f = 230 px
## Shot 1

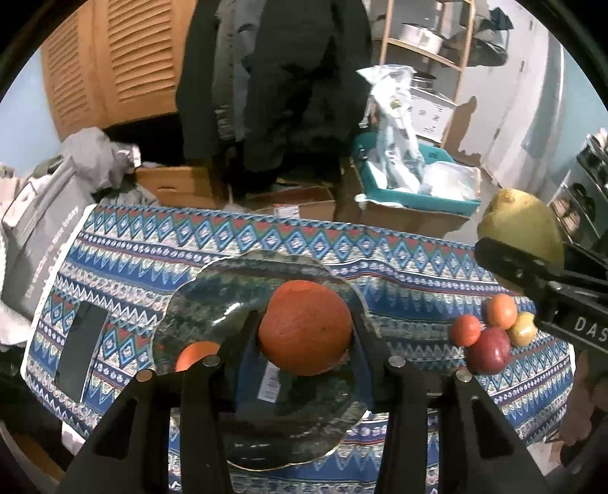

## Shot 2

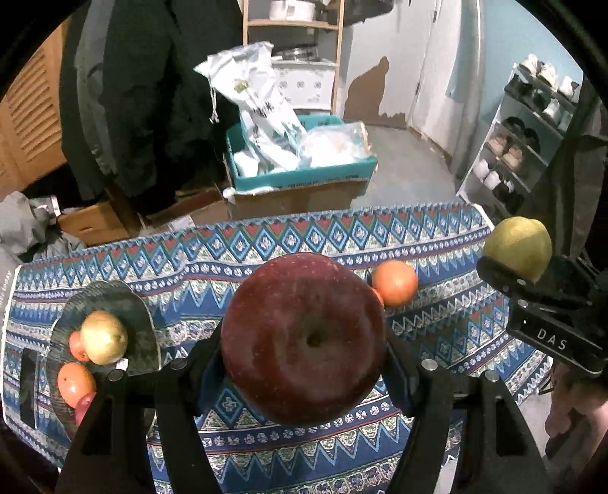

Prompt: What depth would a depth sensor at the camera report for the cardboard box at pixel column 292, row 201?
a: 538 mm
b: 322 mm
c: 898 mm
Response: a

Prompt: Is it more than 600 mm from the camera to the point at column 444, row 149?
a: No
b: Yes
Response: b

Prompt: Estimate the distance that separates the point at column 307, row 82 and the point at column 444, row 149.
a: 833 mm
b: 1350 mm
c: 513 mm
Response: b

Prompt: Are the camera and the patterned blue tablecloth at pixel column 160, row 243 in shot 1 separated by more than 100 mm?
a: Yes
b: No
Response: a

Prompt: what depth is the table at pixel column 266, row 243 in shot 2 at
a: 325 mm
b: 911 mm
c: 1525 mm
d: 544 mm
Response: a

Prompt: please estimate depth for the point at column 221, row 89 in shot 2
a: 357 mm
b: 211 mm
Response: a

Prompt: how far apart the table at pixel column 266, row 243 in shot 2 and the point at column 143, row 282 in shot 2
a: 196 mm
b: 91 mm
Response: a

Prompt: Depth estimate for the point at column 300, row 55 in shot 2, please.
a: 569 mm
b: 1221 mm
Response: a

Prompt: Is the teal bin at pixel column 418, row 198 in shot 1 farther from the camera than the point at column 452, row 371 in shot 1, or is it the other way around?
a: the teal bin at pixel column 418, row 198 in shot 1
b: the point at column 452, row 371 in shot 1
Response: a

